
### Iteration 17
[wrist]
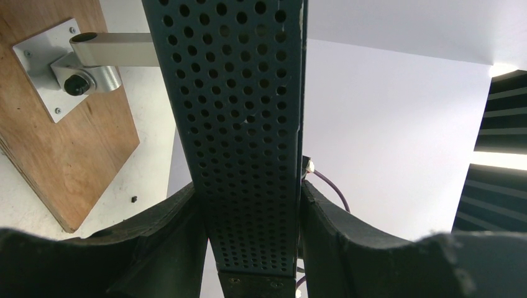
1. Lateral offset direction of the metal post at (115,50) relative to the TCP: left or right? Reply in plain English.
Should be left.

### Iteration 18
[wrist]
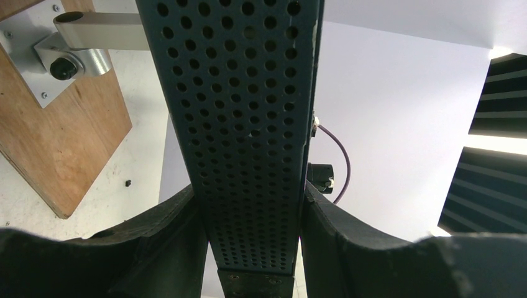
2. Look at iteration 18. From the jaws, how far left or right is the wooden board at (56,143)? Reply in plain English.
Should be 27.6 cm to the left.
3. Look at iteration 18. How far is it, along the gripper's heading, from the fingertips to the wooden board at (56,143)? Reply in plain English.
The wooden board at (56,143) is 15.4 cm ahead.
